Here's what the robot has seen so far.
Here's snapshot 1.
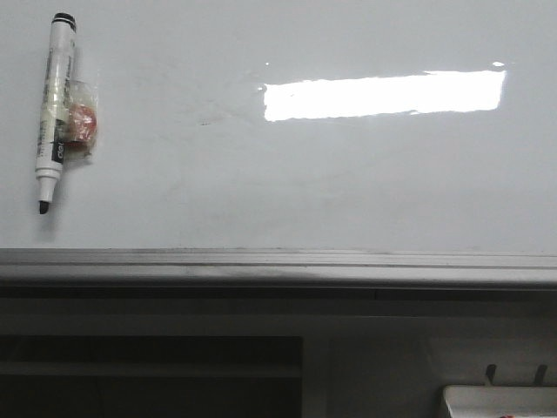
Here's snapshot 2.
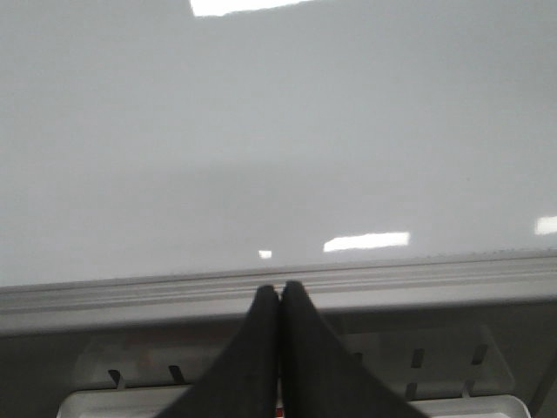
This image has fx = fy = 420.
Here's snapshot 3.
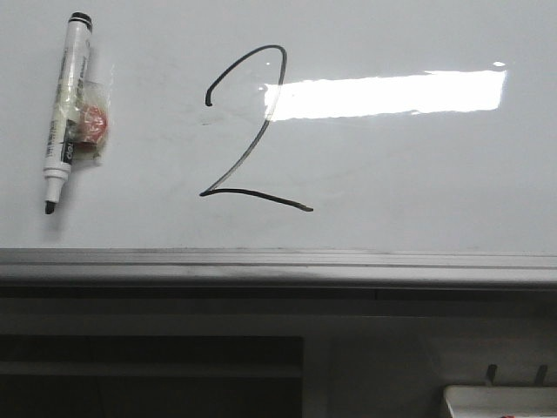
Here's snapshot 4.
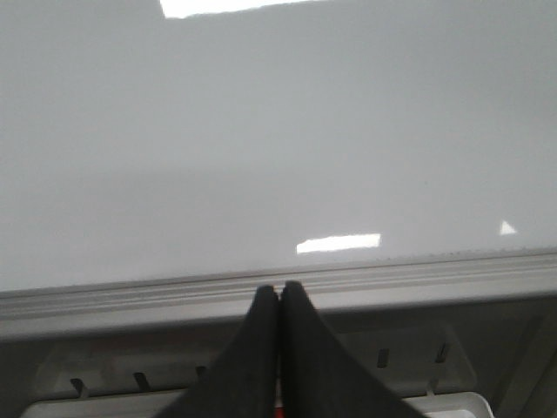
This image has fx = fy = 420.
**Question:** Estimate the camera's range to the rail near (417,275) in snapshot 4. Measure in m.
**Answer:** 0.186 m

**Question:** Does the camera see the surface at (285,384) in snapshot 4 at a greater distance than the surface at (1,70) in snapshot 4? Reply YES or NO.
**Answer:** NO

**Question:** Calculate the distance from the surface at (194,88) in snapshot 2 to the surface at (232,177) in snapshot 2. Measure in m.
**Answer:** 0.044 m

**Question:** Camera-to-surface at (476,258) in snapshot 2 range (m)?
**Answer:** 0.186 m

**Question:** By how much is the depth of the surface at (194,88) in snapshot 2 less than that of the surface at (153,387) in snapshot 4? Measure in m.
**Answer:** 0.105 m

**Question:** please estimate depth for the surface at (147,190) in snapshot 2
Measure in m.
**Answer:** 0.195 m

